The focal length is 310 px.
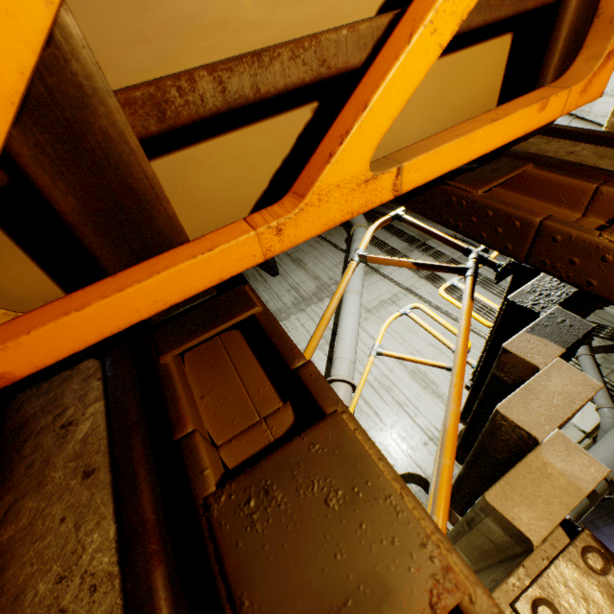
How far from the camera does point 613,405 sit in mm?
5773

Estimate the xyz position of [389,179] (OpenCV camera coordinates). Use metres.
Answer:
(0.26, -0.40, 0.97)

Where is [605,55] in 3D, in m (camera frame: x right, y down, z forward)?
(1.14, -0.96, 1.17)

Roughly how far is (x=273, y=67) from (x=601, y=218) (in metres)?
1.78

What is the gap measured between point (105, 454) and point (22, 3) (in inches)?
45.7

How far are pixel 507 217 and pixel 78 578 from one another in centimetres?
211

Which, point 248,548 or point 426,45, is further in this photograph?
point 426,45

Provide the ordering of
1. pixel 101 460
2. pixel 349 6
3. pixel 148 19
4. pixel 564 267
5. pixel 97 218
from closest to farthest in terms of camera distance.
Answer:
pixel 97 218
pixel 148 19
pixel 349 6
pixel 101 460
pixel 564 267

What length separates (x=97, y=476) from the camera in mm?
1007

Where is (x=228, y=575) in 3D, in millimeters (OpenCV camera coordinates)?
(-178, 609, 698)

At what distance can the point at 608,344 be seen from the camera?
704 centimetres

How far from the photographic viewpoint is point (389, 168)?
957 mm

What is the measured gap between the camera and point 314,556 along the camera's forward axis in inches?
27.3

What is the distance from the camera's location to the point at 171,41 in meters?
0.80

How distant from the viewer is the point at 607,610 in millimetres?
1100

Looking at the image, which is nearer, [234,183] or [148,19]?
[148,19]

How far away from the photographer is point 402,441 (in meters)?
6.35

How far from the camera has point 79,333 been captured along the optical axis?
0.74m

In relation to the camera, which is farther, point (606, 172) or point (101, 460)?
point (606, 172)

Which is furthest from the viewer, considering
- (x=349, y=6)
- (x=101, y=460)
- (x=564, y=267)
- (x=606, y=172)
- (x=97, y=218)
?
(x=606, y=172)

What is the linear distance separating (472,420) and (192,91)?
9.70ft

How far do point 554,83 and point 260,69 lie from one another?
49.1 inches

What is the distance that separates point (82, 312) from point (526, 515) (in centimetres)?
185
